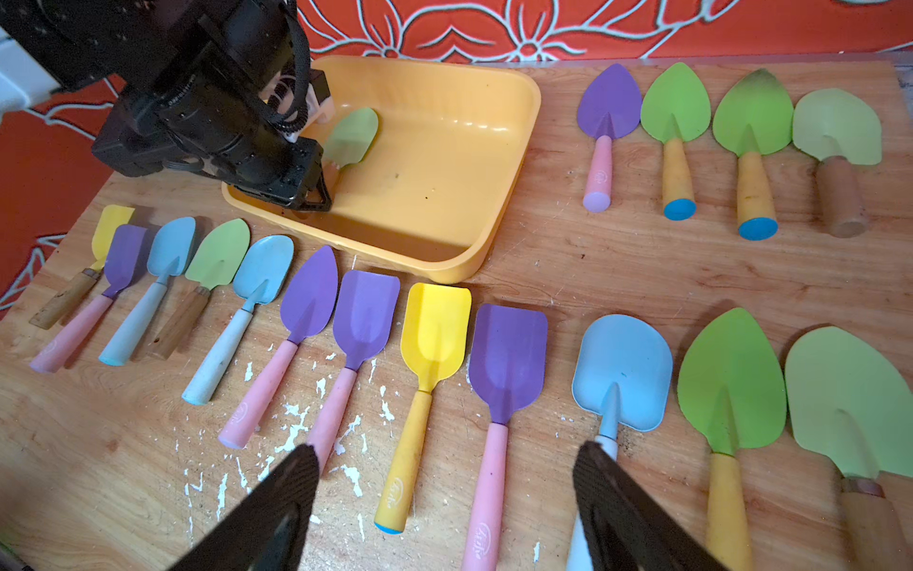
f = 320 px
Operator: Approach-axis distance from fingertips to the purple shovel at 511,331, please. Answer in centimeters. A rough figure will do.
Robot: 19 cm.
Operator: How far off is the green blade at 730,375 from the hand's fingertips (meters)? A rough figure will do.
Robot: 0.29 m.
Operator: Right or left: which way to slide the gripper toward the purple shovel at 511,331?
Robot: Right.
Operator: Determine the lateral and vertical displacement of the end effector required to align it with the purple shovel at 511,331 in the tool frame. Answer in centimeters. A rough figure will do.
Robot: Right: 6 cm / down: 9 cm.
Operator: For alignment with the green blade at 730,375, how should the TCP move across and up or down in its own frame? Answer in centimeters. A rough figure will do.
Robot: Right: 23 cm / down: 10 cm.
